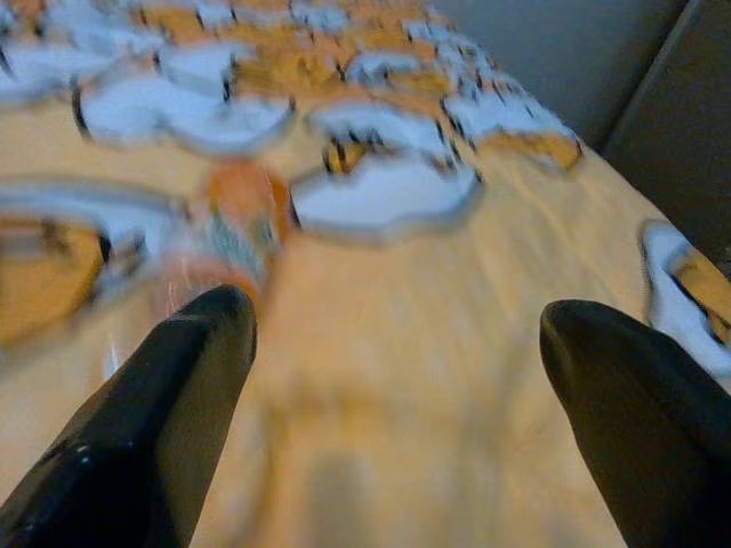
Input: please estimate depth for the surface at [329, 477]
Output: 18.2 cm
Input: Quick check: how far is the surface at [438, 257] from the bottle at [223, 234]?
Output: 12.9 cm
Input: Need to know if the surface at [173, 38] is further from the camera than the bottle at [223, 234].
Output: yes
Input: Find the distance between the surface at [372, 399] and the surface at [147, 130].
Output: 28.6 cm
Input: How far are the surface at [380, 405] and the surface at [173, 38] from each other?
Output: 52.9 cm
